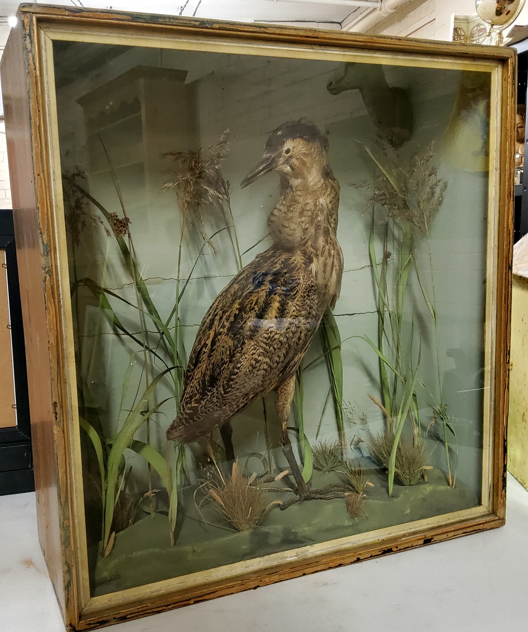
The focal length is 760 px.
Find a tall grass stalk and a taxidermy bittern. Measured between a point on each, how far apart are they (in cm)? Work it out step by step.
Tall grass stalk: at (406, 224), depth ≈ 120.7 cm
Taxidermy bittern: at (271, 296), depth ≈ 110.9 cm
Gap in the image plane ≈ 24.6 cm
Depth gap = 120.7 - 110.9 = 9.8 cm
Total distance = √(gap in the image plane² + depth gap²) = √(24.6² + 9.8²) = 26.5 cm
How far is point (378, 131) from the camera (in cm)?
115.1
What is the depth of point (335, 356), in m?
1.212
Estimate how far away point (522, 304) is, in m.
1.431
